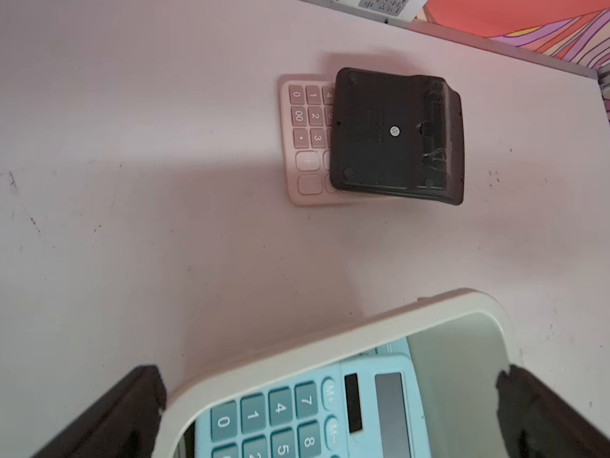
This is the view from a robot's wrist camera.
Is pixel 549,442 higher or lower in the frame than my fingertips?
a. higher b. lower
b. lower
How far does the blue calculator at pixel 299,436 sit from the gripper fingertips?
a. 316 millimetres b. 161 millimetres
b. 161 millimetres
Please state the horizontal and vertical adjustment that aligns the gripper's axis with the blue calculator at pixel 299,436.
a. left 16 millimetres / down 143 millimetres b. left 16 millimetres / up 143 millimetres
a. left 16 millimetres / down 143 millimetres
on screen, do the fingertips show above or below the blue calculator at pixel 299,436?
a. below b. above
b. above
